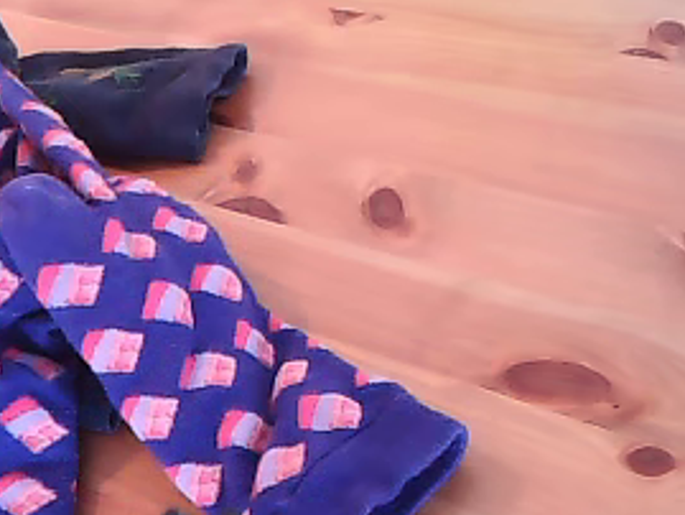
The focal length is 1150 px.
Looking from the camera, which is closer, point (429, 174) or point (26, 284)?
point (26, 284)

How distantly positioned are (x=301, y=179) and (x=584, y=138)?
0.114m

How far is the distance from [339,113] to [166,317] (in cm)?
16.7

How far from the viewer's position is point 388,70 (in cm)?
53.6

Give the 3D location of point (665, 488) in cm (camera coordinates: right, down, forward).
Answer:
(9.9, 7.1, 37.2)

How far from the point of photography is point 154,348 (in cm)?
38.2

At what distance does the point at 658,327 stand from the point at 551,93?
0.438 feet

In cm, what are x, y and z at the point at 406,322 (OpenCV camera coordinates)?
(2.3, 2.4, 43.1)

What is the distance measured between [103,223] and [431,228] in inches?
5.30

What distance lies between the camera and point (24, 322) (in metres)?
0.401

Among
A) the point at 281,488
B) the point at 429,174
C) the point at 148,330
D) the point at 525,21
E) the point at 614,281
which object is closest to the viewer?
the point at 281,488

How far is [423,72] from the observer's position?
53.1cm

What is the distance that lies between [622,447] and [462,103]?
18.5cm

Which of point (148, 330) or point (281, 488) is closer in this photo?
point (281, 488)

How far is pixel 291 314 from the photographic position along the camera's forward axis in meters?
0.441

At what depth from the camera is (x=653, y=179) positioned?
1.524ft

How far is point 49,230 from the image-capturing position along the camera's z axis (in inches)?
15.36

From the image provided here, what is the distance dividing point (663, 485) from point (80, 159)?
0.762 feet

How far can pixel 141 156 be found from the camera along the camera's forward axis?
51.4cm

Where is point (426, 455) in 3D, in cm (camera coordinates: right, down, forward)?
(2.6, 6.1, 36.1)

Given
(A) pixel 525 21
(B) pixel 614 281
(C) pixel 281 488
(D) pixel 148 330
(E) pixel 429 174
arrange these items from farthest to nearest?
(A) pixel 525 21 → (E) pixel 429 174 → (B) pixel 614 281 → (D) pixel 148 330 → (C) pixel 281 488

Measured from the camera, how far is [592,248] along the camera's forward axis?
444 millimetres
